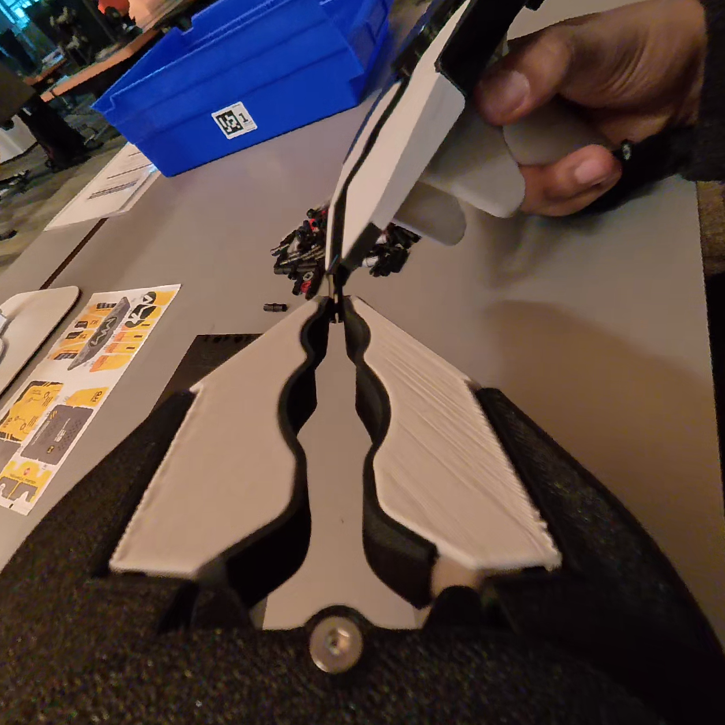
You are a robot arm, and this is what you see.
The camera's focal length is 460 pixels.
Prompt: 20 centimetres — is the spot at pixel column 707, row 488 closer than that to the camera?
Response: yes

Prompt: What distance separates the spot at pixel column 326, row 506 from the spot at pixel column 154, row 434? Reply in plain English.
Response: Just about 12.6 centimetres.

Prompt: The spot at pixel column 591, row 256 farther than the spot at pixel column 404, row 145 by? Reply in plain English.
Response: My estimate is 7.7 centimetres.

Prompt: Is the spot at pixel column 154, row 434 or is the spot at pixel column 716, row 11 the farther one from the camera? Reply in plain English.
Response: The spot at pixel column 716, row 11 lies farther out.

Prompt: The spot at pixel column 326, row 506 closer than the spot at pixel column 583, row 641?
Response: no

